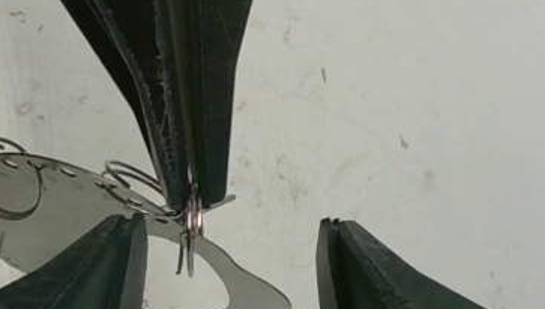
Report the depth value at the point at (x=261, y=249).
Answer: 17.8 inches.
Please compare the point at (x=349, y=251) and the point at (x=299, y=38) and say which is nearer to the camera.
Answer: The point at (x=349, y=251).
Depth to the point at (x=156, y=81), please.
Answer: 5.4 inches.
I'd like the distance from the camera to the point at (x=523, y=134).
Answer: 25.7 inches.
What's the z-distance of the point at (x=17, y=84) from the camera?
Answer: 15.2 inches.
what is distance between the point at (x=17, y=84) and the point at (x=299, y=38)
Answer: 9.0 inches.
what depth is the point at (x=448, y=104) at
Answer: 23.6 inches.
